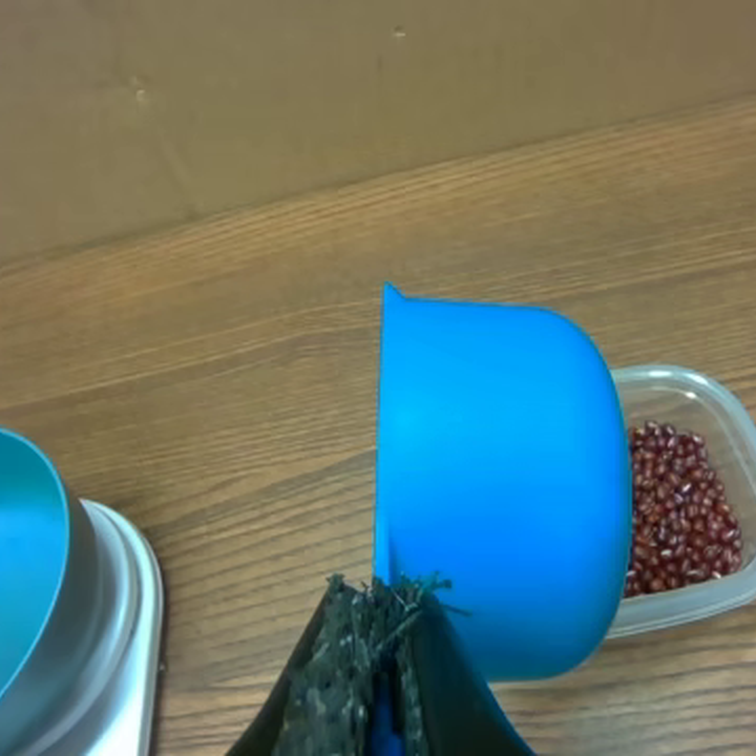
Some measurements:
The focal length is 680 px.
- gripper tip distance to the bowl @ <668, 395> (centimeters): 27.1
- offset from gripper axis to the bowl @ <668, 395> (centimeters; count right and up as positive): (12.9, -7.6)
